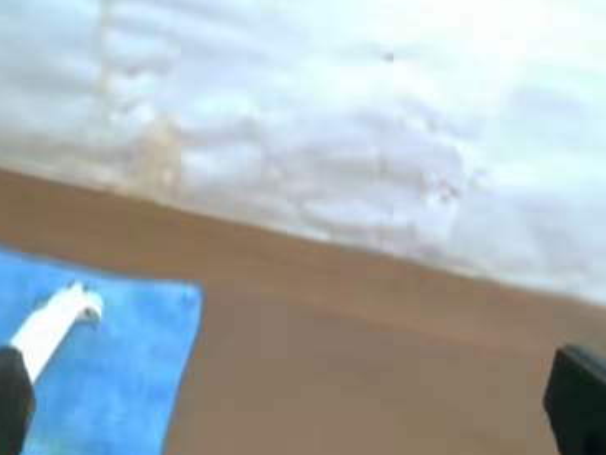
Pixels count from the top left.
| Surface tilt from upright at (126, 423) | 90° |
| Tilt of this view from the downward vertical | 62° |
